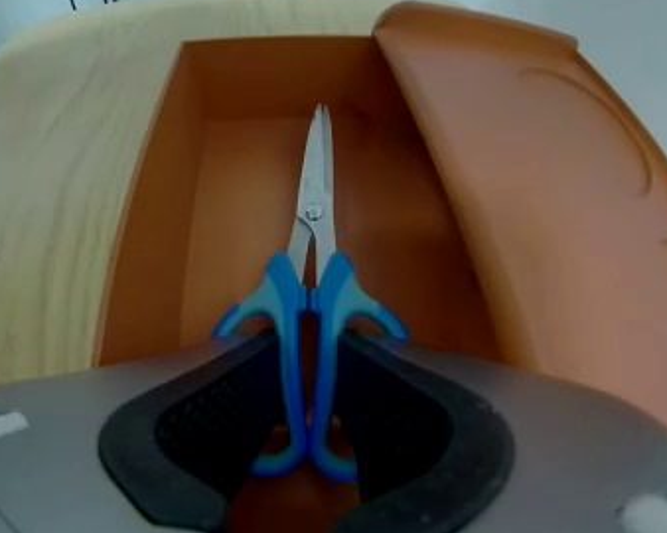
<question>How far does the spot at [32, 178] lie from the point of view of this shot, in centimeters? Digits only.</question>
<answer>12.5</answer>
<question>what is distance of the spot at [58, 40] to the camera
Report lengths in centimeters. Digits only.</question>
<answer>16.6</answer>
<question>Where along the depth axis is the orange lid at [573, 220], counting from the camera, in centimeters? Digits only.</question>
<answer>8.8</answer>
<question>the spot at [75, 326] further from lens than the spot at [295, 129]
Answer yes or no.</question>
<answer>No</answer>
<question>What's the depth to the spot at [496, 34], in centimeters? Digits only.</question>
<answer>11.5</answer>
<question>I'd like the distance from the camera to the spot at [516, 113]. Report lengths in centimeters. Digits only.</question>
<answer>10.2</answer>
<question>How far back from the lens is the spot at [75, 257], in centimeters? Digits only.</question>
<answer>11.9</answer>
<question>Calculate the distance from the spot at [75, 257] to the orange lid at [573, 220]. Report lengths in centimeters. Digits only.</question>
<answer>21.1</answer>
